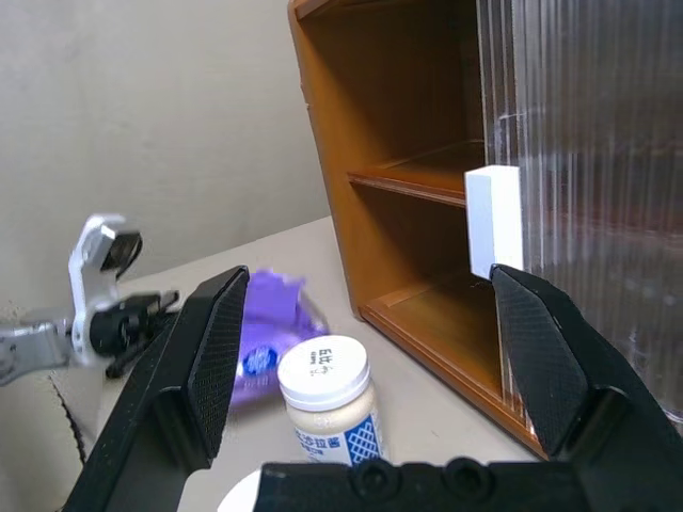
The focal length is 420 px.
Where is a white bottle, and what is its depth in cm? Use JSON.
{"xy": [323, 373], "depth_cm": 24.6}
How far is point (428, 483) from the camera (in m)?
0.060
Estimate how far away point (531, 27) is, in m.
0.175
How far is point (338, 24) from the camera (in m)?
0.354
